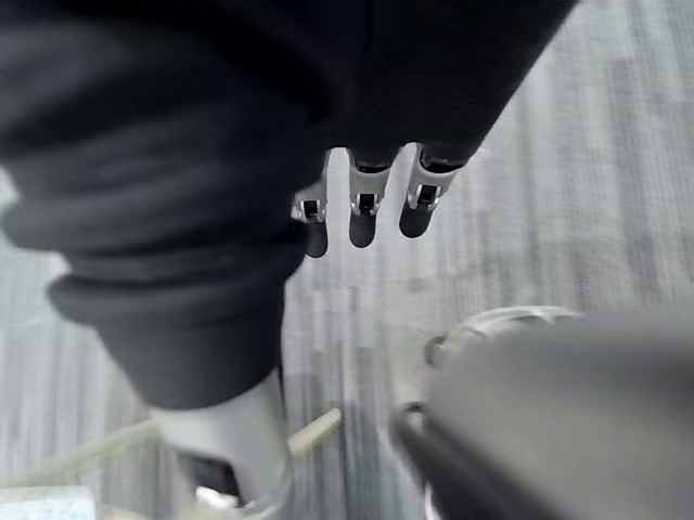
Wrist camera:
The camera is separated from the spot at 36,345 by 1.001 metres.
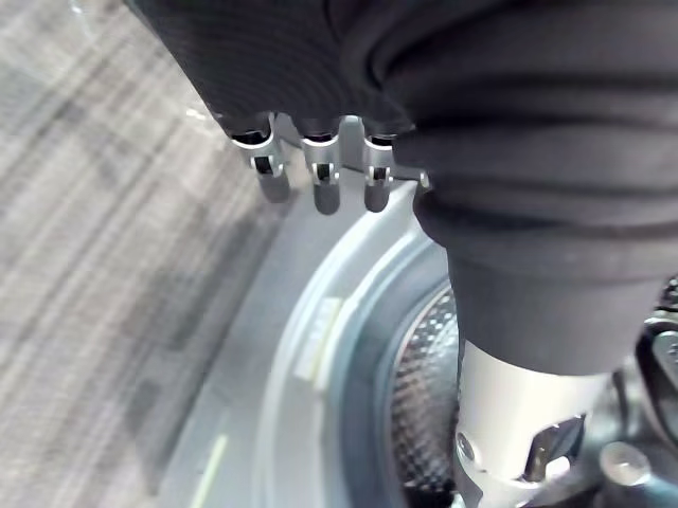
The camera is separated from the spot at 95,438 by 0.403 metres.
